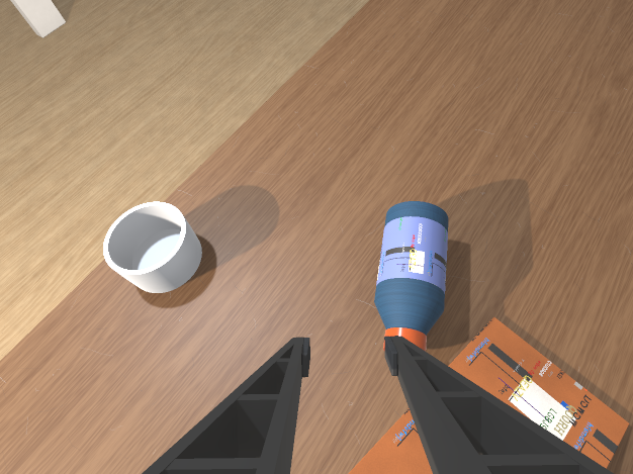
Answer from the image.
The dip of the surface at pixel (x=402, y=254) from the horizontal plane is 19 deg.
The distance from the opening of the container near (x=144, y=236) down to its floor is 1.5 inches.
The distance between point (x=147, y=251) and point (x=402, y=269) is 9.6 inches.
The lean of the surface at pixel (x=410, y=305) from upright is 60 deg.
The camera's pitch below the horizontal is 59 deg.
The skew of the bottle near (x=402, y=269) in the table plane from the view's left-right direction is 78 deg.
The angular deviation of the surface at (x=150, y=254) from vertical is 90 deg.
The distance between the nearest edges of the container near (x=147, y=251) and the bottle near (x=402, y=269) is 6.5 inches.
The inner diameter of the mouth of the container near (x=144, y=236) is 2.5 inches.
